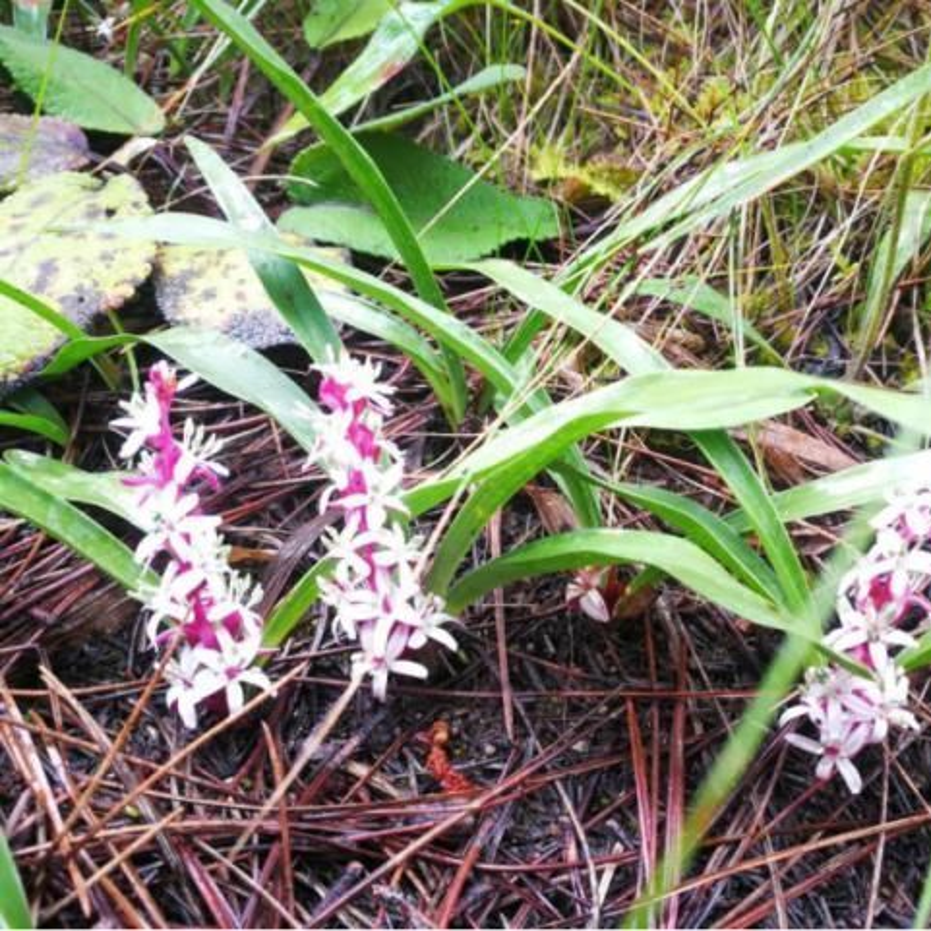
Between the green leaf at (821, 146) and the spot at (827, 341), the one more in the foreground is the green leaf at (821, 146).
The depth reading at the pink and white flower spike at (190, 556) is 42.7 centimeters.
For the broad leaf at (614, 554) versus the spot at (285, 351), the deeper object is the spot at (285, 351).
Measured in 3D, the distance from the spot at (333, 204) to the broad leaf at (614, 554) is 20.8 centimeters.
